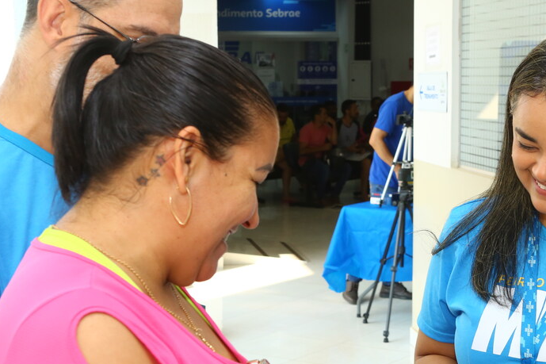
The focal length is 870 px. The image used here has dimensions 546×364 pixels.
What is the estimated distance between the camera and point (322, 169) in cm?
1242

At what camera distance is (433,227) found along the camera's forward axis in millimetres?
4934

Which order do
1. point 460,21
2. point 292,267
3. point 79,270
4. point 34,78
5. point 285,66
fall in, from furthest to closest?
point 285,66, point 292,267, point 460,21, point 34,78, point 79,270

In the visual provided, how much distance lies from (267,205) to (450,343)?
35.5ft

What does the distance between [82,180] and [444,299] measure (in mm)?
838

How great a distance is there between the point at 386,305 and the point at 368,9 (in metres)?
9.70

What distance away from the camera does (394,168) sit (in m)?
5.82

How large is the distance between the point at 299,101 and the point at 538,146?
47.6 feet

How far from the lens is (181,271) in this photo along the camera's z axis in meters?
0.93

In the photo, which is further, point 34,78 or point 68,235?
point 34,78

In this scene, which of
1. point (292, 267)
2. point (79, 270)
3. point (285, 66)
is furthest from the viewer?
point (285, 66)

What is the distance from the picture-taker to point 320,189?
1245cm

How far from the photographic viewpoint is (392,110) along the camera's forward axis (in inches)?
251

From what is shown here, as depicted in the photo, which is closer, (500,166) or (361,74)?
(500,166)

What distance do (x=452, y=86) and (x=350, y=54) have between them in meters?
11.4

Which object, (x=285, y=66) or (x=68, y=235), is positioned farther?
(x=285, y=66)

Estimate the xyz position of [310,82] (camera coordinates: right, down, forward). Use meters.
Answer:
(0.69, -1.81, 15.90)

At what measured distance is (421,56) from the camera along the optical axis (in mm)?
5081

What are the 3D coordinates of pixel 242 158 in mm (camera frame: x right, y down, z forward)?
(-32, -25, 919)

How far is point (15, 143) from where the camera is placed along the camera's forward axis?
3.97 feet

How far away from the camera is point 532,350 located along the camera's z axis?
1.35 metres

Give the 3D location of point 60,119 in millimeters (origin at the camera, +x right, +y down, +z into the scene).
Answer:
(-218, -64, 923)

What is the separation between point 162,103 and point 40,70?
428 mm
